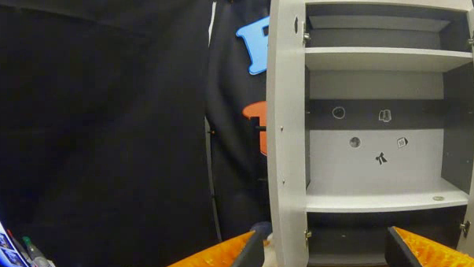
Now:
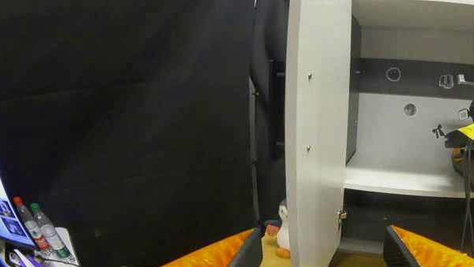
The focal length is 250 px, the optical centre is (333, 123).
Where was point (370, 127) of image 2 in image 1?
[322, 159]
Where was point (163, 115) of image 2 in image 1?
[131, 152]
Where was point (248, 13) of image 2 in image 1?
[203, 53]
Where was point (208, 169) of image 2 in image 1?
[173, 204]
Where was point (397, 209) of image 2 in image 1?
[352, 227]
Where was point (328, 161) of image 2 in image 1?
[294, 190]
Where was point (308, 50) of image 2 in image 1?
[281, 109]
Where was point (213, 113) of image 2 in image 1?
[174, 150]
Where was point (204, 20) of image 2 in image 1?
[165, 59]
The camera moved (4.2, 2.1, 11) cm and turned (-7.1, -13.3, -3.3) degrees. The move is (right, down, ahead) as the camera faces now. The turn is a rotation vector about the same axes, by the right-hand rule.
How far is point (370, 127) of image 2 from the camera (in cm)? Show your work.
Match in image 1: (322, 159)
Lens distortion: small
With the camera's turn undone = (322, 159) rotated by (7.1, 13.3, 3.3) degrees = (379, 129)
Shift in x = 379 − 370 = 9 px, too small to triangulate
Estimated depth ≈ 81.8 cm
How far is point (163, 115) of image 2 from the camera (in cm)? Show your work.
Match in image 1: (131, 152)
Lens distortion: too large to triangulate
Estimated depth ≈ 76.4 cm
